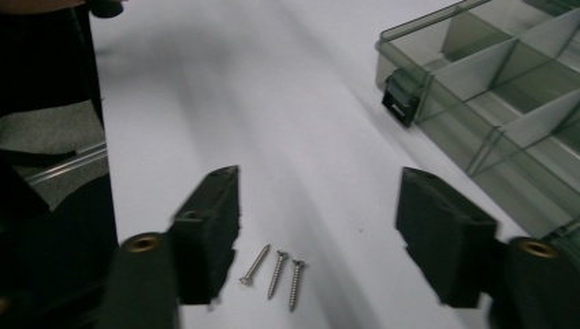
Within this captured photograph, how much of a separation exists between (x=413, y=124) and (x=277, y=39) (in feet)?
0.504

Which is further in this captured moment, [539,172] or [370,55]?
[370,55]

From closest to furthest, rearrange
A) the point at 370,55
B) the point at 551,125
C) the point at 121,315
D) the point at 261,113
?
the point at 121,315, the point at 551,125, the point at 261,113, the point at 370,55

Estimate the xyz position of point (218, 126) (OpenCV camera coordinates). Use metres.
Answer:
(-0.054, -0.028, 0.224)

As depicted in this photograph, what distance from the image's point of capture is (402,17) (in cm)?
27.3

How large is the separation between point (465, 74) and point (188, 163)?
190 mm

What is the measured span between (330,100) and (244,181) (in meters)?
0.090

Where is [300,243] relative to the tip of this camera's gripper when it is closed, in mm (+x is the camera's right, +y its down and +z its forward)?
(-3, 37, 53)

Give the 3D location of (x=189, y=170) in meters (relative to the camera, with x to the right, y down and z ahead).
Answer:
(-0.069, 0.004, 0.204)

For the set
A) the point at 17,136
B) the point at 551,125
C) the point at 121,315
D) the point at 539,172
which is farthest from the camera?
the point at 17,136

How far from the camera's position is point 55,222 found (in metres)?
0.287

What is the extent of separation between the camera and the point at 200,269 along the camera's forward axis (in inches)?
2.66

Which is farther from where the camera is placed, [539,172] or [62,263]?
[62,263]

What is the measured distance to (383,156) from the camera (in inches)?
7.47

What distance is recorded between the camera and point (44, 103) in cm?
114.4

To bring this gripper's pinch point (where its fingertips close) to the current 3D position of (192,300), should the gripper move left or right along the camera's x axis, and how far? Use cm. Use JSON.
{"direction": "left", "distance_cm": 3.2}

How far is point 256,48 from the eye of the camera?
0.904 feet

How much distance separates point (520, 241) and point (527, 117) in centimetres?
10.7

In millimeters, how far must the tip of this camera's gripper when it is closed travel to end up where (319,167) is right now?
80

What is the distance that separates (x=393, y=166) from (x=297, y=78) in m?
0.109

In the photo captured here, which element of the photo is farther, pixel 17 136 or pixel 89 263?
pixel 17 136

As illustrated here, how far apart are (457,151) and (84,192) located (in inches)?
13.27

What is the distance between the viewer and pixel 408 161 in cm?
18.6

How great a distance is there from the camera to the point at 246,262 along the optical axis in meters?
0.163

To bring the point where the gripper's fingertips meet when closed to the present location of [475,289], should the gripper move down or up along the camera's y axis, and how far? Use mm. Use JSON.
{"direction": "down", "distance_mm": 24}

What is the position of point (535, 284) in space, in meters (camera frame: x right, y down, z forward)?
(0.045, 0.022, 0.054)

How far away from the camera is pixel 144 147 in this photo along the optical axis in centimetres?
22.3
